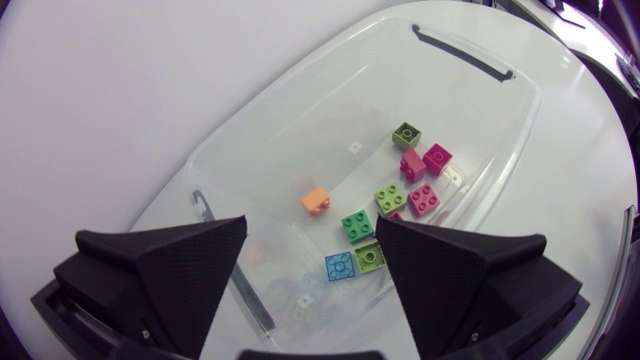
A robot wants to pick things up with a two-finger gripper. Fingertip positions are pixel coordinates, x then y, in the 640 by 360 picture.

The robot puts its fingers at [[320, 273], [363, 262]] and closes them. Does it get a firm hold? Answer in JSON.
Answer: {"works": true}

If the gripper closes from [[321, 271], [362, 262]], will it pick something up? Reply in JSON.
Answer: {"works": true}

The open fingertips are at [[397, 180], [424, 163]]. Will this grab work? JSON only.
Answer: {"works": true}

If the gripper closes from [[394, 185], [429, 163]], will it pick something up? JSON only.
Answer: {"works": true}

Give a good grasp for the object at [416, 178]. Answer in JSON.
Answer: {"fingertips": [[395, 185], [425, 158]]}

